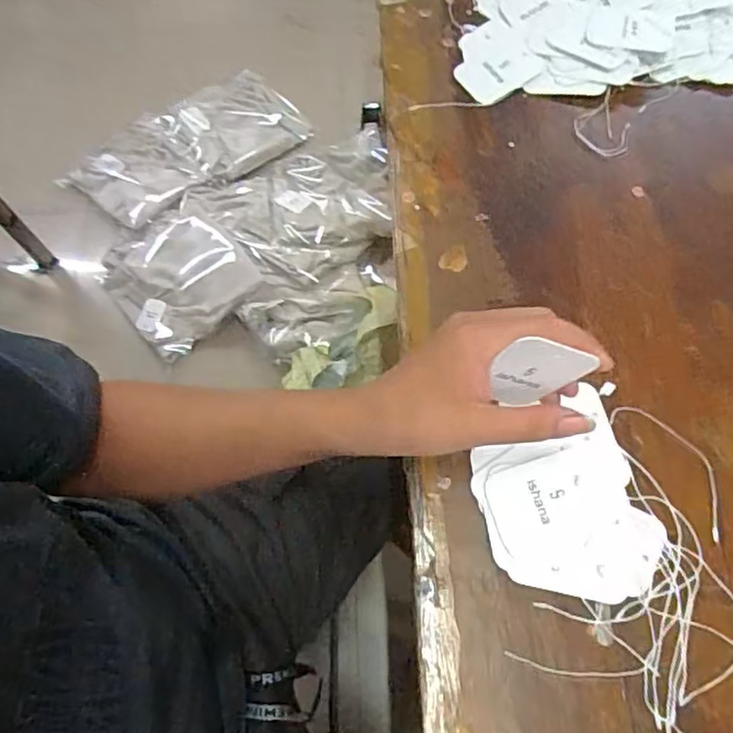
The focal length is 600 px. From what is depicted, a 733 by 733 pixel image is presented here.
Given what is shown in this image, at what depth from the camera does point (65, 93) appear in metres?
1.805

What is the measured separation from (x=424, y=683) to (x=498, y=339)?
20.5 cm

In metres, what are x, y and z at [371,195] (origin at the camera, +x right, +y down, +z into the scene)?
(0.009, -0.349, 1.231)

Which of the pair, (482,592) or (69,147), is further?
(69,147)

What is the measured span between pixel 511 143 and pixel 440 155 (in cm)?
6.0

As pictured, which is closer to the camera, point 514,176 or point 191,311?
point 514,176

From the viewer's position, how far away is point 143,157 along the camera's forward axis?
1.380 meters

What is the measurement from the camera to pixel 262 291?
119.7 cm

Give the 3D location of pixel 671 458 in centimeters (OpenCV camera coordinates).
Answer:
(20.0, 6.1, 39.7)

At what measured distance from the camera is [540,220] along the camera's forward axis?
1.567 feet

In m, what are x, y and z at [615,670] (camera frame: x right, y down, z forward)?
(0.143, 0.174, 0.347)

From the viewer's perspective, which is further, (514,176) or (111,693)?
(514,176)

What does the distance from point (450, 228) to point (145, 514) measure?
34.4 cm

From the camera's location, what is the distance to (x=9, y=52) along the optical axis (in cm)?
173.2

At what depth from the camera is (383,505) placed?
1.989 ft

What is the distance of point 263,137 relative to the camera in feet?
4.627

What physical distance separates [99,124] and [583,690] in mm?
1996

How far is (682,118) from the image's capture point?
1.675 ft

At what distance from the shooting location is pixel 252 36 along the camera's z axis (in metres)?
1.642

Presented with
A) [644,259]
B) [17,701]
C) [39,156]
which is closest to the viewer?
[17,701]

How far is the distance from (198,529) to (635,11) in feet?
1.926

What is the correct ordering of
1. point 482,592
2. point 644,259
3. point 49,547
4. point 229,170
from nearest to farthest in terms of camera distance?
point 49,547, point 482,592, point 644,259, point 229,170

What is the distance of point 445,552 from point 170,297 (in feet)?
3.300
